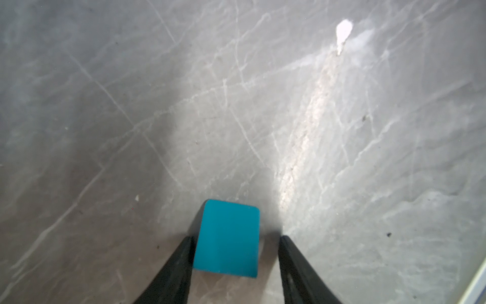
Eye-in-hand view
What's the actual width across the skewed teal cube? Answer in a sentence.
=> Edge to edge, the skewed teal cube spans 2.9 cm.
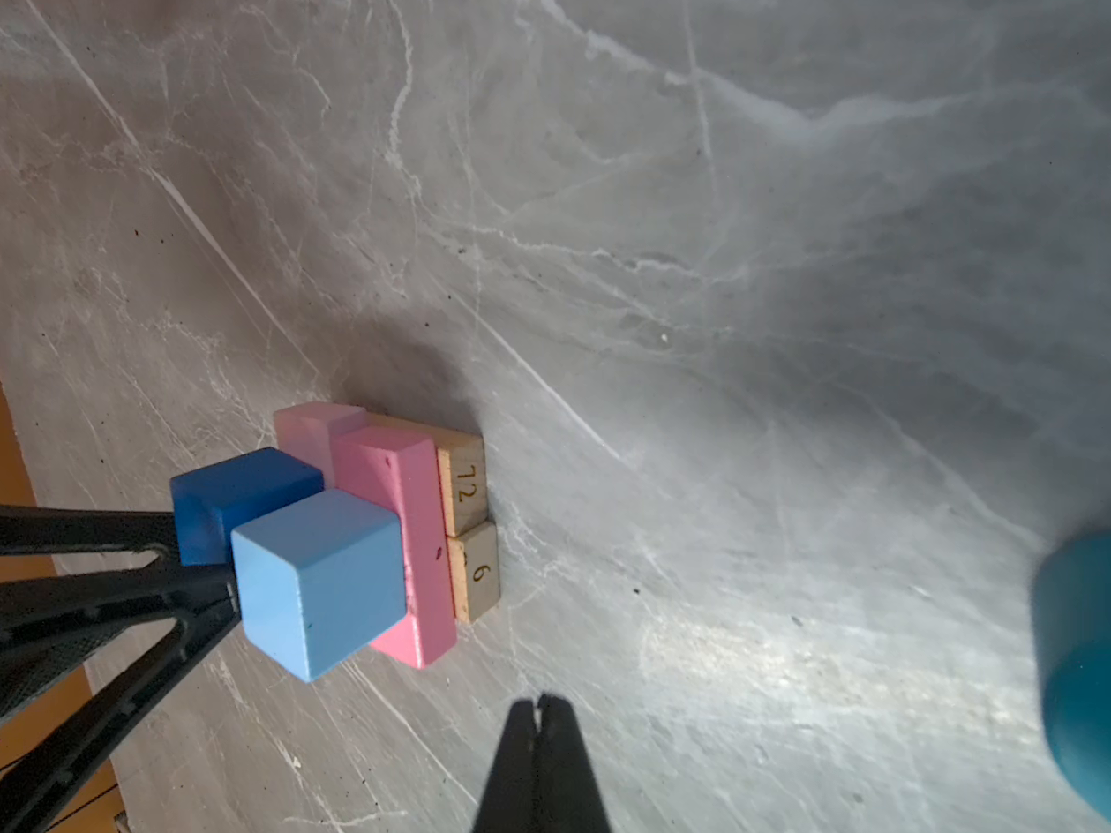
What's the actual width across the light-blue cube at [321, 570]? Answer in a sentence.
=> Edge to edge, the light-blue cube at [321, 570] spans 4.0 cm.
